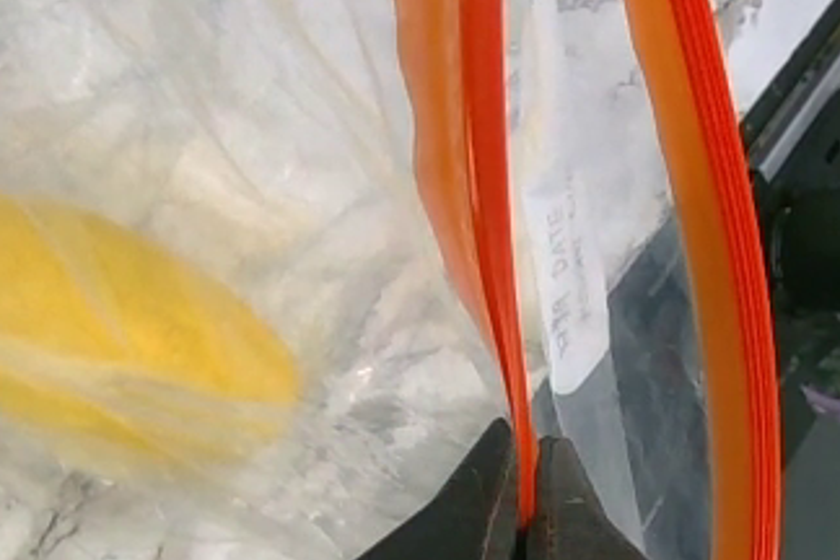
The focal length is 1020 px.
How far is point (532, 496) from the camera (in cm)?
11.4
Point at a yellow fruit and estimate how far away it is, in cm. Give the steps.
Location: (63, 320)
Edges: (18, 422), (115, 227)
Span in the image = sqrt((115 - 18)^2 + (422 - 227)^2) = 218 px
True span ≈ 6.5 cm
Depth = focal length * true span / span in the image = 1020 * 6.5 / 218 = 30.4 cm
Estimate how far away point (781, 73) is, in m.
0.524
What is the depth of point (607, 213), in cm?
45.0
